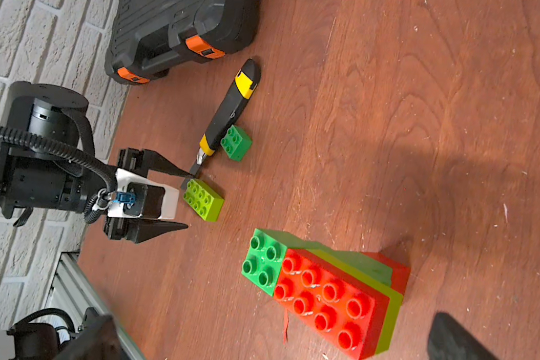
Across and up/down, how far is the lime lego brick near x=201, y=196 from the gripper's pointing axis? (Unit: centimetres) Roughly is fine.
left 10 centimetres; down 19 centimetres
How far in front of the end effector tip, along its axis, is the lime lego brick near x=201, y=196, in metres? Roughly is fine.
roughly 0.33 metres
